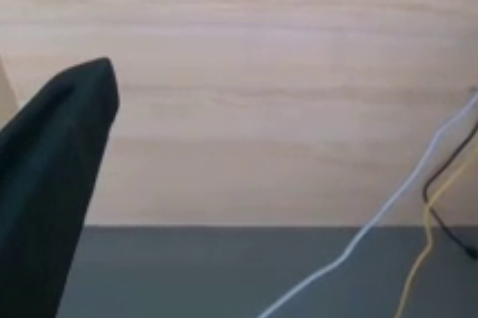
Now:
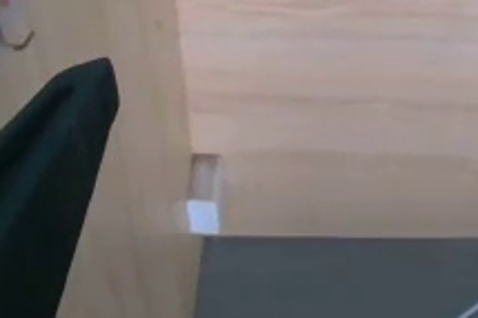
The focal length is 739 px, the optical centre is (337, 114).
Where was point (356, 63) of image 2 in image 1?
[169, 46]
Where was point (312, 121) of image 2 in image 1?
[140, 103]
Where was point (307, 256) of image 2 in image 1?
[164, 239]
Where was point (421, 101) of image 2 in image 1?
[243, 84]
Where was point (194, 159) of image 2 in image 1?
hidden
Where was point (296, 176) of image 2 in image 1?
[140, 159]
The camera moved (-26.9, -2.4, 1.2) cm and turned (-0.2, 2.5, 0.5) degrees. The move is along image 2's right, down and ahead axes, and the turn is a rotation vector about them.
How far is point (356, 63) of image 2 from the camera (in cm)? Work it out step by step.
Match in image 1: (169, 46)
Lens distortion: small
Without the rotation = (169, 46) rotated by (0.2, -2.5, -0.5) degrees = (134, 44)
Disparity in x = 134 - 356 = -222 px
Pixels from centre = 134 - 337 = -203 px
Depth = (focal length * move right - pixels from centre * move ahead) / disparity = (739 * (-26.9) - (-203) * 1.2) / (-222) = (-19879.1 - (-243.6)) / (-222) = -19635.5 / (-222) = 88.4 cm
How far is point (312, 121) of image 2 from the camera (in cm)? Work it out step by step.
Match in image 1: (140, 103)
Lens distortion: small
Without the rotation = (140, 103) rotated by (0.2, -2.5, -0.5) degrees = (105, 102)
Disparity in x = 105 - 312 = -207 px
Pixels from centre = 105 - 337 = -232 px
Depth = (focal length * move right - pixels from centre * move ahead) / disparity = (739 * (-26.9) - (-232) * 1.2) / (-207) = (-19879.1 - (-278.4)) / (-207) = -19600.7 / (-207) = 94.7 cm
